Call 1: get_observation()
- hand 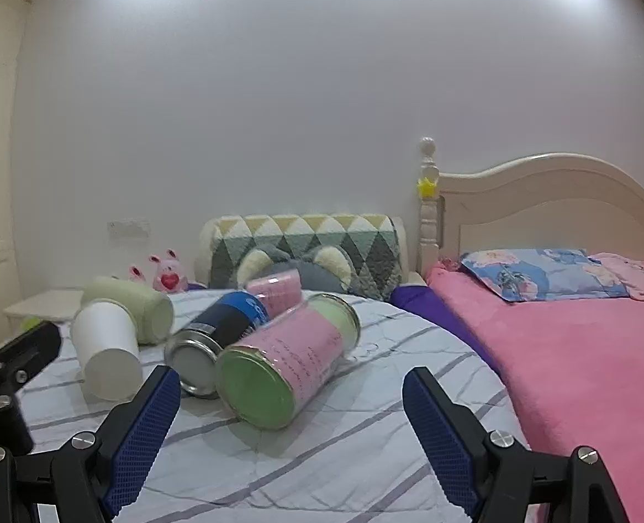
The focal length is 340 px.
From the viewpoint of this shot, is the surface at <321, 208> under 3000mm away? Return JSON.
{"result": true}

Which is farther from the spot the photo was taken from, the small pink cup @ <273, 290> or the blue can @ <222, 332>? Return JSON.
{"result": "small pink cup"}

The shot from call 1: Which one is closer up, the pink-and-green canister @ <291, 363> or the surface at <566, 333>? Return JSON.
{"result": "pink-and-green canister @ <291, 363>"}

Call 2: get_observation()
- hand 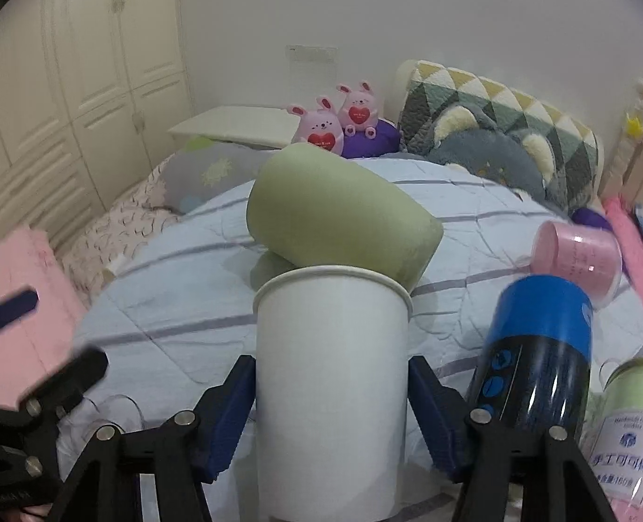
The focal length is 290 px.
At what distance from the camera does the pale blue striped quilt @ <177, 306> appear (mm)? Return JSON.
{"result_mm": 175}

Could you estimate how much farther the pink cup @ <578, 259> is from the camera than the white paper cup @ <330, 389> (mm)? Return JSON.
{"result_mm": 64}

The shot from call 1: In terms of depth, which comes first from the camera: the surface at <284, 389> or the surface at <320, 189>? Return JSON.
{"result": "surface at <284, 389>"}

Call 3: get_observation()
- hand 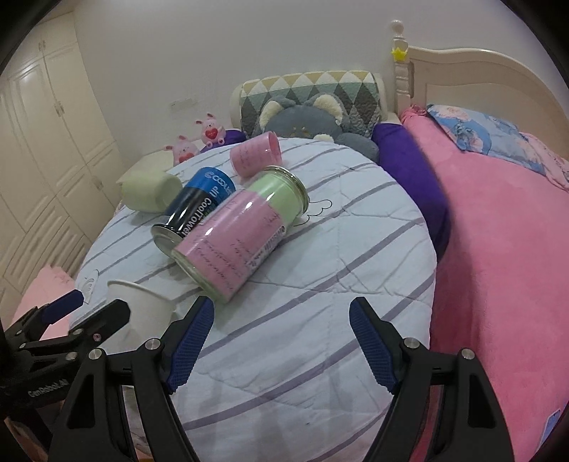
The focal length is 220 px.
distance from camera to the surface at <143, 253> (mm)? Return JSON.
{"result_mm": 269}

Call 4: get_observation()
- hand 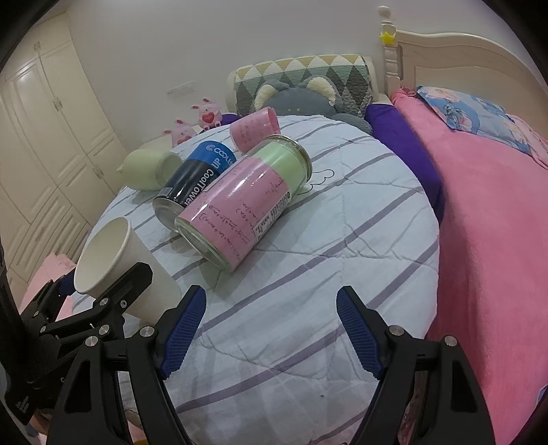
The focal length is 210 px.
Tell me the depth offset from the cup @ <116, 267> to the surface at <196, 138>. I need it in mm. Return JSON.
{"result_mm": 327}

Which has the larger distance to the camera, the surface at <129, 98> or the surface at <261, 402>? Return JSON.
{"result": "surface at <129, 98>"}

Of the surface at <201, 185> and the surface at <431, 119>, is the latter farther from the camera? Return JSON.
{"result": true}

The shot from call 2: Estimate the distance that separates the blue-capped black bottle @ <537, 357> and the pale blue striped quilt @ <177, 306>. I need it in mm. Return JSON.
{"result_mm": 205}

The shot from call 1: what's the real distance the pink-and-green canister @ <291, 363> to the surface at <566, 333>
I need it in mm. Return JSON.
{"result_mm": 771}

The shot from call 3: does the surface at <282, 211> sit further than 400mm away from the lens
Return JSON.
{"result": false}

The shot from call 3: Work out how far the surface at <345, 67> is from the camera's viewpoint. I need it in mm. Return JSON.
{"result_mm": 784}

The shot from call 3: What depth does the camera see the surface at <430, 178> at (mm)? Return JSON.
{"result_mm": 489}

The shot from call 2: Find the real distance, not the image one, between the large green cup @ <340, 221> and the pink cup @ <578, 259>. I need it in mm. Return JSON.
{"result_mm": 177}

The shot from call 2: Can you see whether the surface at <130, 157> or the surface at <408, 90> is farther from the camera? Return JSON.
{"result": "surface at <130, 157>"}

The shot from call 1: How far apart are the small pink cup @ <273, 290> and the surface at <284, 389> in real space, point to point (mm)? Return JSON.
{"result_mm": 217}

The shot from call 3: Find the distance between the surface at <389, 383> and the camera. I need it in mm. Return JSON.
{"result_mm": 61}

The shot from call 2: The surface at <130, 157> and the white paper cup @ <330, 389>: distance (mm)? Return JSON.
{"result_mm": 1827}

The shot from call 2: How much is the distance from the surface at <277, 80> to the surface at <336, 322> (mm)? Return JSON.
{"result_mm": 1434}

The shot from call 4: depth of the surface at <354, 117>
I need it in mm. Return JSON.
{"result_mm": 688}

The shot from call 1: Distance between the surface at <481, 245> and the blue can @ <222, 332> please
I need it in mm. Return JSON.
{"result_mm": 1266}

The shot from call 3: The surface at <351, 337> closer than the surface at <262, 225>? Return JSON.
{"result": true}

